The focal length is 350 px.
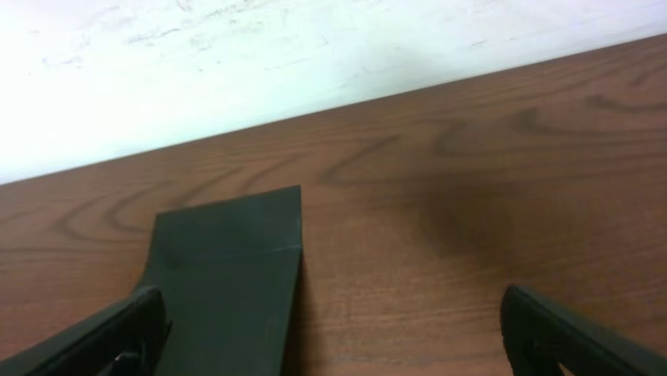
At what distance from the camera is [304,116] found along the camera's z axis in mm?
466

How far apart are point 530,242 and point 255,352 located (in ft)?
0.853

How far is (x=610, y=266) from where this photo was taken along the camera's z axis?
0.957 ft

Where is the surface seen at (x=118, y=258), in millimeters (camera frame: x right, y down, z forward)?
(-273, 89, 431)

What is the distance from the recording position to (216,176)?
1.492 ft

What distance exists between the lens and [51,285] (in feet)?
1.434

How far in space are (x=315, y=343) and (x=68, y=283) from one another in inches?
13.36

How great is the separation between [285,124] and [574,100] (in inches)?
13.38

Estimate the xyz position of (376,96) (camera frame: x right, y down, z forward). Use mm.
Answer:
(58, -124, 470)

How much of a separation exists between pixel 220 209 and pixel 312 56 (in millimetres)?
219

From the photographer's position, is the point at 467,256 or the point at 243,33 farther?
the point at 243,33

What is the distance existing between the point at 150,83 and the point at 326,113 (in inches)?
9.14

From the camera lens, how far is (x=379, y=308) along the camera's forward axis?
0.323 meters

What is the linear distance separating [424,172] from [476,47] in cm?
17.6

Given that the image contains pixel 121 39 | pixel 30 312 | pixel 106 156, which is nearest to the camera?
pixel 121 39

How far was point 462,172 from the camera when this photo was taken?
1.208 feet

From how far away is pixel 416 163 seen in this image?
1.273 feet

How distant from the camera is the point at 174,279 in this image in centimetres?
38.2

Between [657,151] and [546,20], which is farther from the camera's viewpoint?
[546,20]

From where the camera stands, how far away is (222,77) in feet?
1.443

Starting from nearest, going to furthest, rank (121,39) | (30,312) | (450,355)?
(450,355)
(121,39)
(30,312)

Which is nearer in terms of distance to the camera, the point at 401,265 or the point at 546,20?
the point at 401,265

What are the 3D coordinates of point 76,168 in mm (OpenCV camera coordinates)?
(-412, -31, 540)
